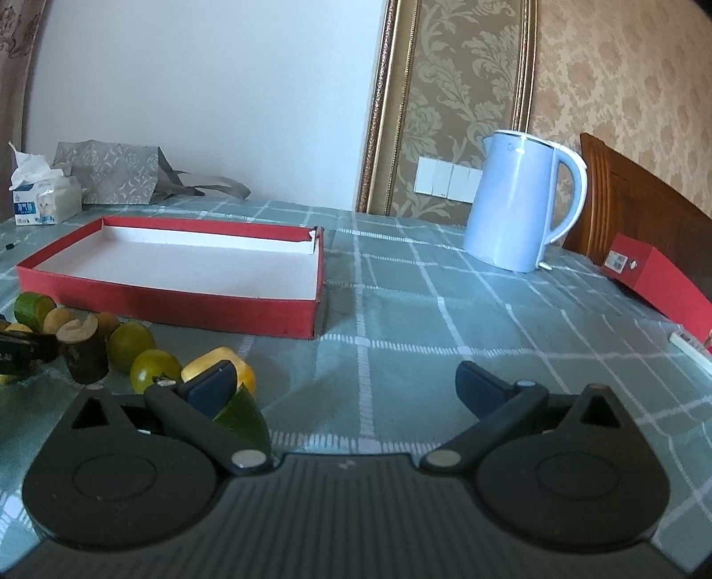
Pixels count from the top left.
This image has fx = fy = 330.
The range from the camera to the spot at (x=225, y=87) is 731 mm.
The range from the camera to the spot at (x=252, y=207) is 624 mm.
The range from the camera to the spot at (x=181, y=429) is 65 mm.
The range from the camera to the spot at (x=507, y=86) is 665 mm.
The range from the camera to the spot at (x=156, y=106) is 732 mm.
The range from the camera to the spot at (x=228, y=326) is 245 mm.
